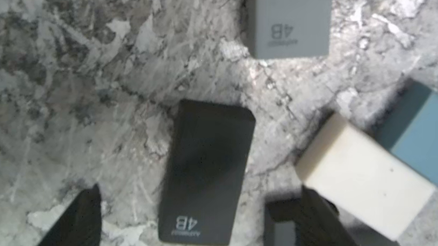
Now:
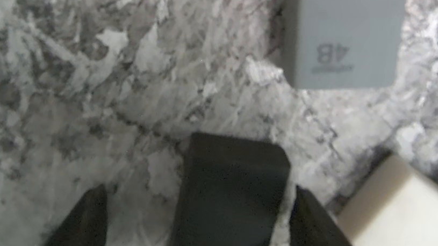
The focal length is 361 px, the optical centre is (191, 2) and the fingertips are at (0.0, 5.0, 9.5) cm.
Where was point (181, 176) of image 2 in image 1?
[172, 136]
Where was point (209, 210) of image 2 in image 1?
[195, 162]
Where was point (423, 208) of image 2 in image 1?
[357, 152]
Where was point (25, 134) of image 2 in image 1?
[49, 104]
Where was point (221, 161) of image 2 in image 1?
[203, 122]
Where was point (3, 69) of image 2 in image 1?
[33, 52]
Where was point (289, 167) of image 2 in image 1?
[256, 126]
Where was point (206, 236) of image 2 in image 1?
[192, 180]
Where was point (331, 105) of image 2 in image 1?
[286, 75]
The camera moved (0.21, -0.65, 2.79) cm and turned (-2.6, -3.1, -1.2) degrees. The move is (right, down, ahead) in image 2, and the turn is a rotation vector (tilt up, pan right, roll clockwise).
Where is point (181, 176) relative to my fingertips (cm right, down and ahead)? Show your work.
Match in image 1: (172, 136)
Lens distortion: small
Without the rotation = (172, 136) rotated by (2.6, 3.1, 1.2) degrees = (189, 117)
Disparity in y = 117 − 176 = -59 px
Pixels from centre = 117 − 2 = 115 px
Depth = (focal length × move down − pixels from centre × move ahead) ÷ disparity = (361 × (-0.65) − 115 × 2.79) ÷ (-59) = (-234.65 − 320.85) ÷ (-59) = -555.5 ÷ (-59) = 9.4 cm
Right of the camera ≈ -0.3 cm
Down from the camera ≈ 4.3 cm
Offset = (right, down, depth) − fingertips = (-0.3, 4.3, 9.4) − (0.0, 5.0, 9.5) = (-0.3, -0.7, -0.1) cm
Between the fingers? yes
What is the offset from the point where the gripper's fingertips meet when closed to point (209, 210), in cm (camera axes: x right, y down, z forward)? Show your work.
Match in image 1: (195, 162)
Lens distortion: small
Without the rotation = (195, 162) rotated by (2.6, 3.1, 1.2) degrees = (211, 143)
Disparity in y = 143 − 210 = -67 px
Pixels from centre = 143 − 2 = 141 px
Depth = (focal length × move down − pixels from centre × move ahead) ÷ disparity = (361 × (-0.65) − 141 × 2.79) ÷ (-67) = (-234.65 − 393.39) ÷ (-67) = -628.04 ÷ (-67) = 9.4 cm
Right of the camera ≈ 0.5 cm
Down from the camera ≈ 5.0 cm
Offset = (right, down, depth) − fingertips = (0.5, 5.0, 9.4) − (0.0, 5.0, 9.5) = (0.5, 0.0, -0.1) cm
Between the fingers? yes
